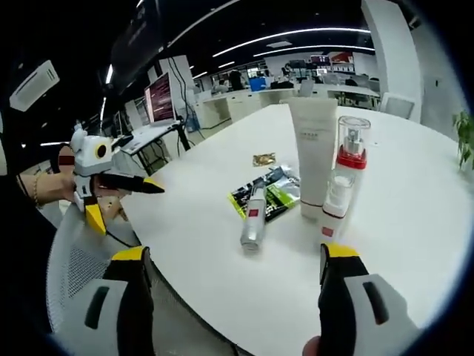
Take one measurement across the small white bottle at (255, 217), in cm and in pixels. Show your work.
True size ≈ 2.9 cm
Opposite edges: (246, 215), (264, 219)
Size in pixels = √((264 - 246)² + (219 - 215)²) = 18 px
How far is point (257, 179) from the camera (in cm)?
36.2
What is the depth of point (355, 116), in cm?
60.2
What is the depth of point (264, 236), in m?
0.239
